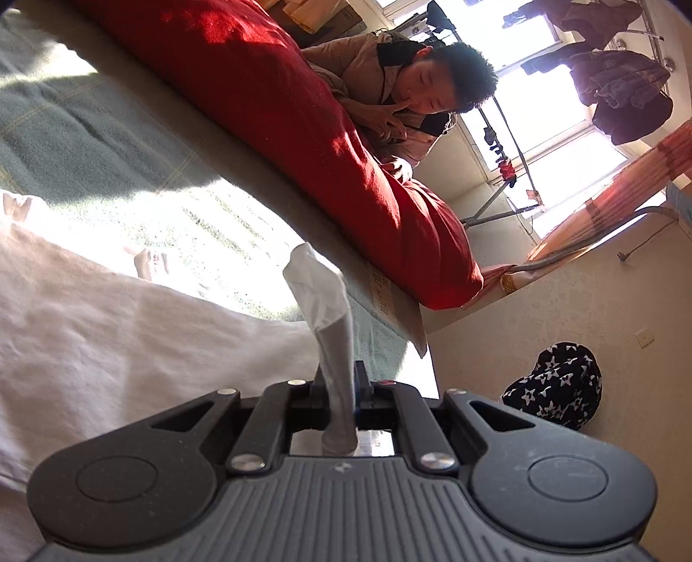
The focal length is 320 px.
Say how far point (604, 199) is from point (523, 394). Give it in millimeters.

1249

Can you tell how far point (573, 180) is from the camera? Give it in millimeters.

1897

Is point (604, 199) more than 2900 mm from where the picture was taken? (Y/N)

N.

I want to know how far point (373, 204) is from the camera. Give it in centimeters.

54.2

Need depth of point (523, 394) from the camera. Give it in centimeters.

93.4

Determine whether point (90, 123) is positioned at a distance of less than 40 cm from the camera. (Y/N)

Y.

